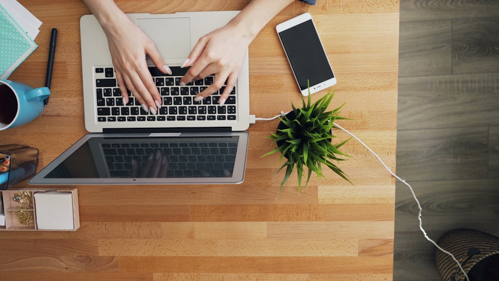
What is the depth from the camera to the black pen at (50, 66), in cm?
88.2
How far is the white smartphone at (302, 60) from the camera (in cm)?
85.2
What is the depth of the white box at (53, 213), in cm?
89.5
